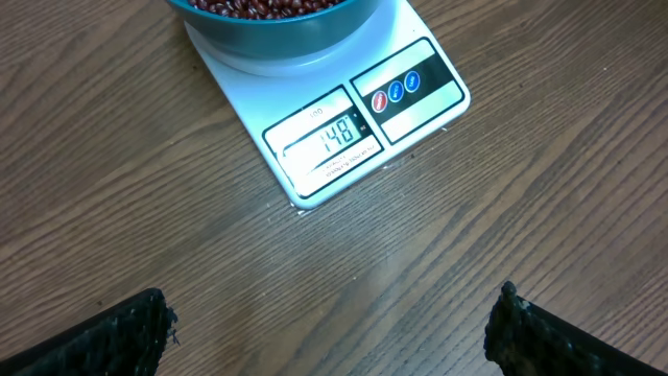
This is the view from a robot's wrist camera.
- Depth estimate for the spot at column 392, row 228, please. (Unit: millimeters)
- 243 mm
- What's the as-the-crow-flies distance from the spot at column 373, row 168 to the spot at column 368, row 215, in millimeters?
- 34 mm
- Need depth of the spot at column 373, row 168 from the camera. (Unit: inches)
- 9.3 in
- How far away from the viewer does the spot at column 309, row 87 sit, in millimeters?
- 239 mm
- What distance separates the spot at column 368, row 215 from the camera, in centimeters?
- 24.4 cm
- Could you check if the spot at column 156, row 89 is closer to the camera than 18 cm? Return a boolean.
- false
